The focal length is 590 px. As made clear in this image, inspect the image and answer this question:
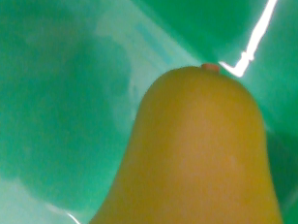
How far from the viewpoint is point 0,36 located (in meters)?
0.21

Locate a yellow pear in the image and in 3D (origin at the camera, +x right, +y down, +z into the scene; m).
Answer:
[192, 195], at (0.009, 0.017, 0.125)

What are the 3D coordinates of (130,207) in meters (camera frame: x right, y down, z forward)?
(-0.004, 0.020, 0.128)

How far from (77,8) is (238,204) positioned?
11.4cm

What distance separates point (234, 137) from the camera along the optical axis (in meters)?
0.14

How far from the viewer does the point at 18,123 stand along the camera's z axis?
0.712 ft

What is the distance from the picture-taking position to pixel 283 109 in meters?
0.22

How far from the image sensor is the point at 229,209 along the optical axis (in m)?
0.13

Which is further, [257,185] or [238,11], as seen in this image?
[238,11]

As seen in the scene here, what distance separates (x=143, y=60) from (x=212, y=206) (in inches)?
4.30

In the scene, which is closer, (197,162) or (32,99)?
(197,162)

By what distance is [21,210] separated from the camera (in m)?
0.22

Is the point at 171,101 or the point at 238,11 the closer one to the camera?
the point at 171,101

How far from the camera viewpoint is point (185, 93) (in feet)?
0.47

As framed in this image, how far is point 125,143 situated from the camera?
229mm

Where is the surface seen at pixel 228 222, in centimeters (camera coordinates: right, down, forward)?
(1.7, 2.3, 12.3)

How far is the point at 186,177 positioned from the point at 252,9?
6.1 centimetres
